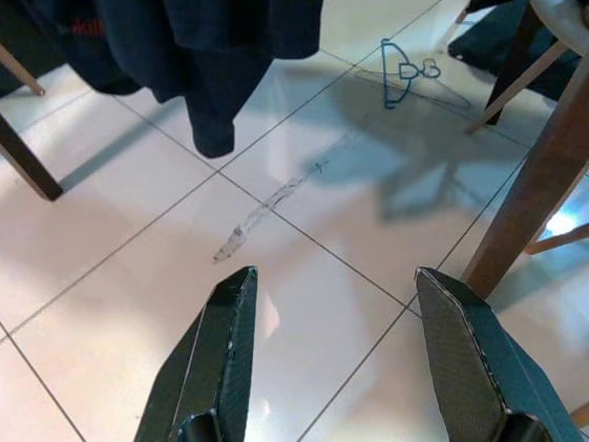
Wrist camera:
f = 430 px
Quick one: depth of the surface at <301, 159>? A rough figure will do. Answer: 1.03 metres
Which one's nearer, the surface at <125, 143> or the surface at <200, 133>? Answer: the surface at <200, 133>
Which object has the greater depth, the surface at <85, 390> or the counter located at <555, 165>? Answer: the surface at <85, 390>
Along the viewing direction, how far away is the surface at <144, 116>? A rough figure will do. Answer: 1.18 metres
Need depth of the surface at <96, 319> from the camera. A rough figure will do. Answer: 0.84 metres
